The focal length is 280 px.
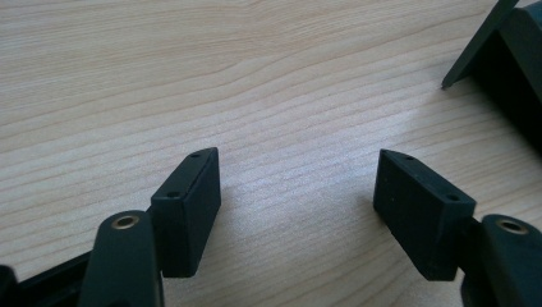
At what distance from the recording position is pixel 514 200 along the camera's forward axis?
108 mm

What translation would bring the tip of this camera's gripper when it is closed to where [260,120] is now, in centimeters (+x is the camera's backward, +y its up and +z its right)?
(-1.4, 2.1, -1.5)

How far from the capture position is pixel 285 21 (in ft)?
0.534

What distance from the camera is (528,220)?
104 millimetres

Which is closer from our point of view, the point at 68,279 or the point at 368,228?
the point at 68,279

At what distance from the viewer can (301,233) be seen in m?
0.101

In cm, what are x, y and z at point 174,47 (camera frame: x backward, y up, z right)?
(-15.0, 5.7, -5.2)

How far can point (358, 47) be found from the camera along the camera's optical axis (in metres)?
0.151

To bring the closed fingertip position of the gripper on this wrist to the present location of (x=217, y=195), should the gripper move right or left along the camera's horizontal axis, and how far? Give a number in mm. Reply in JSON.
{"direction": "left", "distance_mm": 29}

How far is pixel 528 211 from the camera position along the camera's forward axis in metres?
0.106

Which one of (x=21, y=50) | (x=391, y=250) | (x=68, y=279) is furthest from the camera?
(x=21, y=50)

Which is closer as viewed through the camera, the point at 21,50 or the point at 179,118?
the point at 179,118

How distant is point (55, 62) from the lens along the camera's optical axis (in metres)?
0.144

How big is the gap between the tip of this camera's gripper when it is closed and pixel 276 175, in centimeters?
0.8

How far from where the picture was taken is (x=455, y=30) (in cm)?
16.1

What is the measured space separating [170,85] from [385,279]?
0.125 metres

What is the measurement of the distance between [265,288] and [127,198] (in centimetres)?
6.2

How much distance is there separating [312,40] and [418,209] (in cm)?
11.6

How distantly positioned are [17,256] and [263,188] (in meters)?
0.090

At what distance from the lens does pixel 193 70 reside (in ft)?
0.466

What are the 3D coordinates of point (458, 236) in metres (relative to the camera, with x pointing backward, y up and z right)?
(-0.061, -0.018, 0.042)

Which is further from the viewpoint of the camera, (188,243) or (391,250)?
(391,250)

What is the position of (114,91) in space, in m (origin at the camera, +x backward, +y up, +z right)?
(-0.135, 0.030, -0.076)

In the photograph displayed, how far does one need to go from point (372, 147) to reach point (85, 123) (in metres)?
0.129

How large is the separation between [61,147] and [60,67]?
52 mm

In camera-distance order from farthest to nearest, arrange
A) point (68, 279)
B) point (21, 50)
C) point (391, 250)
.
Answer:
point (21, 50), point (391, 250), point (68, 279)

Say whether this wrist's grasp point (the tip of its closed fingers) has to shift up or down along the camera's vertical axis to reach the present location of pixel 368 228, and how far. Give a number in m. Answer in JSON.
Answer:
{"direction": "down", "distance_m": 0.021}
